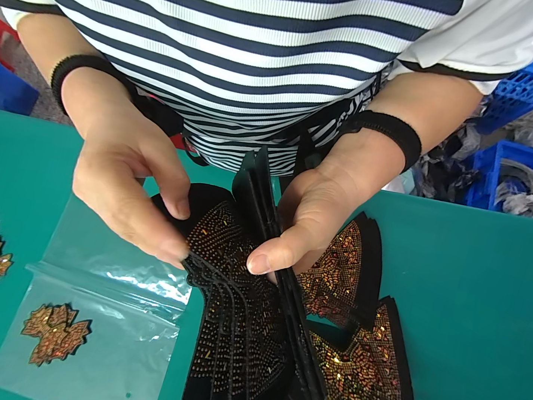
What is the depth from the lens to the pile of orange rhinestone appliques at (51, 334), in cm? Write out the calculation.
Opposite edges: (20, 333), (90, 333)
Physical size across the line of sight ≈ 12.3 cm
Size in pixels = 90 − 20 = 70 px
Focal length ≈ 220 px
Depth = focal length × physical size / size in pixels = 220 × 12.3 / 70 = 38.7 cm
